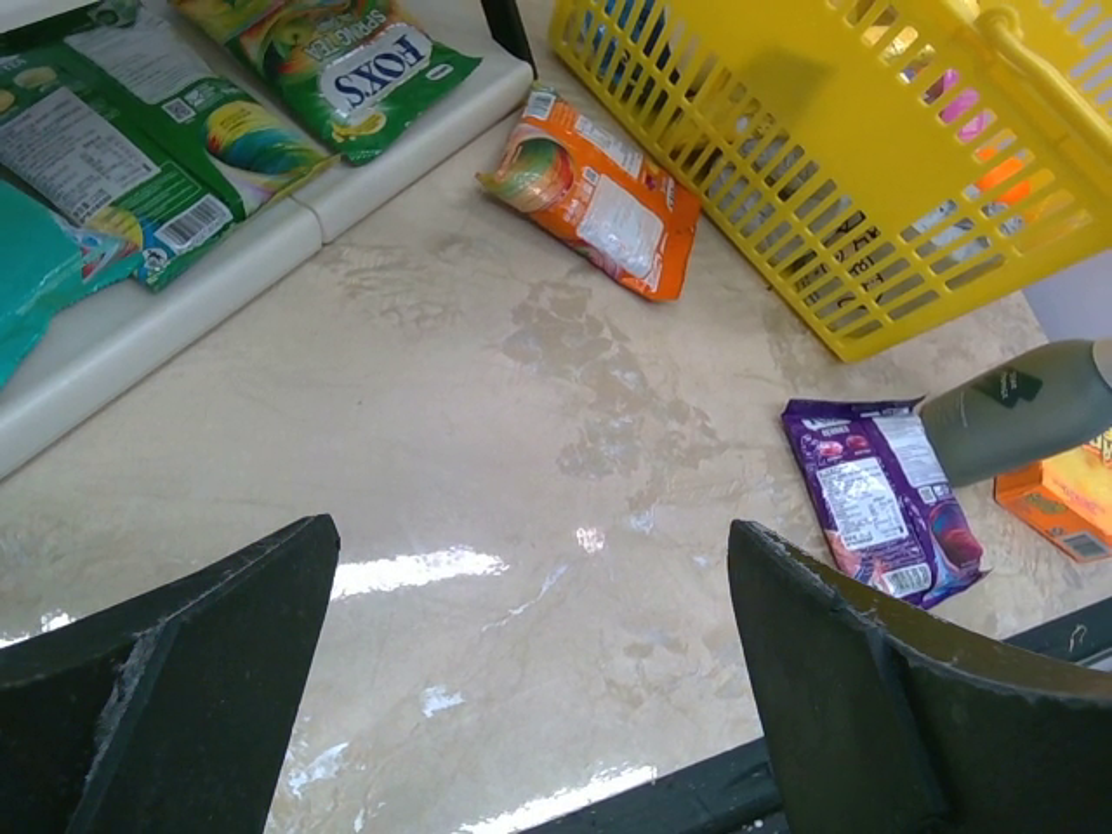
### Should someone behind the camera, looking the same way, grab the yellow basket located at column 900, row 160 with their right or left hand to avoid reaching across their body?
right

### To get the yellow basket located at column 900, row 160 out of the picture by the longest sideways route, do I slide it left or right?
left

